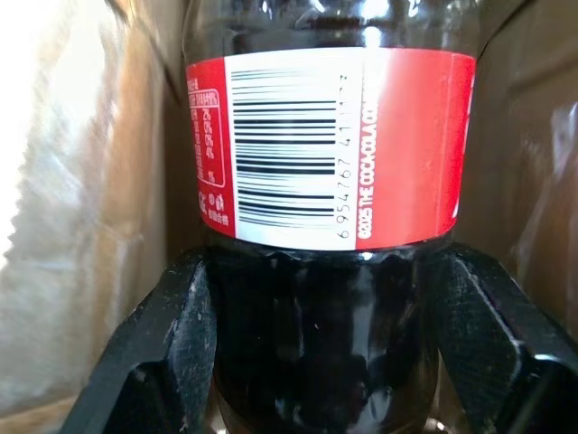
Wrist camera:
What's the depth of the spot at pixel <324, 255> in this frame? Measure in millimetres. Leave out the unit. -> 63
Give me the direct distance from the spot at pixel <330, 259> to the spot at pixel <417, 228>. Measure in millimetres. Leave out the unit. -> 18
How far back from the lens is the spot at pixel <98, 168>? Measure in millimetres. Leave out the unit. -> 71
Report the depth value at the spot at pixel <380, 373>. Measure in millimetres. Leave out the unit. -> 73
